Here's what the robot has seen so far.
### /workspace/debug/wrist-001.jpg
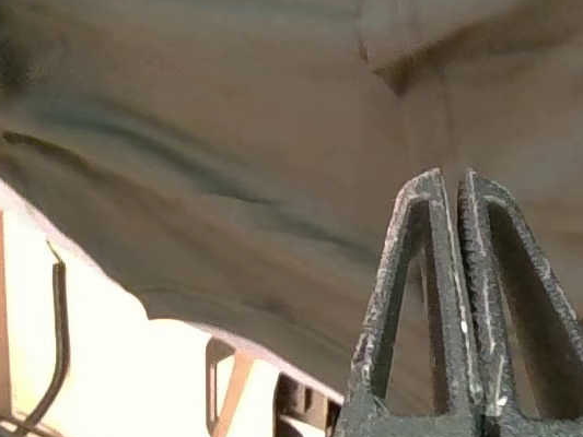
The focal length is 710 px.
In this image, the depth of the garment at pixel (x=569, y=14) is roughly 200 mm.
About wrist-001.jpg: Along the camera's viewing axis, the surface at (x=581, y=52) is 204 mm out.
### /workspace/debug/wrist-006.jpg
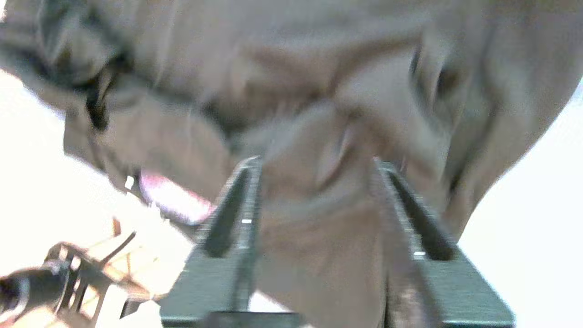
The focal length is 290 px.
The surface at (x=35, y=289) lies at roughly 556 mm from the camera.
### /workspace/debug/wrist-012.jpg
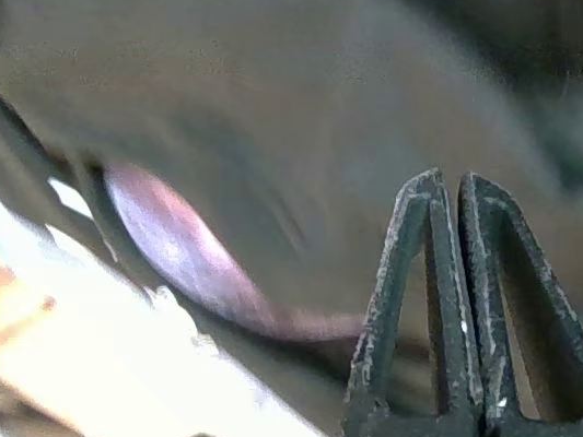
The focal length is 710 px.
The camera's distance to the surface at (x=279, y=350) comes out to 216 mm.
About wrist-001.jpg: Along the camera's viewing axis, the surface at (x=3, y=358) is 1642 mm out.
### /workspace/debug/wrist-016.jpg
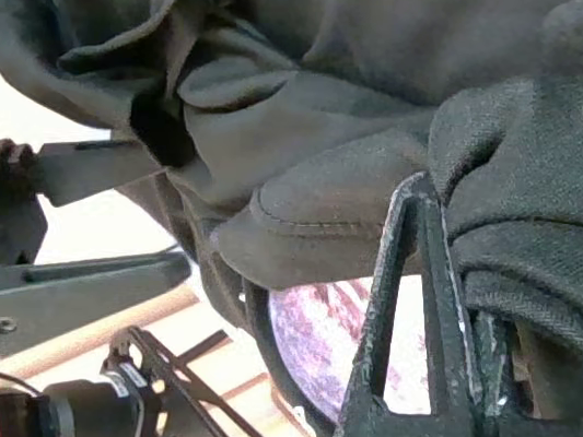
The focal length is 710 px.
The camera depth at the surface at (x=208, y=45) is 250 mm.
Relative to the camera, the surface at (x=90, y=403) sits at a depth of 671 mm.
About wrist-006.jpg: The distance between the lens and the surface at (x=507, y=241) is 186 mm.
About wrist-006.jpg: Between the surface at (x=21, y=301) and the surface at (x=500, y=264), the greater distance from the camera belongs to the surface at (x=21, y=301).
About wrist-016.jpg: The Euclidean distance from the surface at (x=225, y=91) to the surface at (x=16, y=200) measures 138 mm.
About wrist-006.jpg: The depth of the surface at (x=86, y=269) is 602 mm.
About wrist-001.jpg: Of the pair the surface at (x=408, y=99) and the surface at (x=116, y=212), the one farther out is the surface at (x=116, y=212).
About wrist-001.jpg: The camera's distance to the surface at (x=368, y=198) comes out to 274 mm.
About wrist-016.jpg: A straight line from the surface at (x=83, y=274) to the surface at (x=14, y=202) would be 87 mm long.
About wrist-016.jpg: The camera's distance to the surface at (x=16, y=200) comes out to 330 mm.
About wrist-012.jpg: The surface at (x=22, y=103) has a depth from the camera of 227 mm.
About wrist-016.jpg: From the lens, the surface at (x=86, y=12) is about 289 mm away.
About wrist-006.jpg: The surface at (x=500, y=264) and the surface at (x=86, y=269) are 706 mm apart.
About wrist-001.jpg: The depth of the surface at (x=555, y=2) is 198 mm.
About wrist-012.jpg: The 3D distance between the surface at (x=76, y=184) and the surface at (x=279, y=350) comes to 84 mm.
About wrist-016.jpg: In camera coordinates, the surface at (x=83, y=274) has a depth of 260 mm.
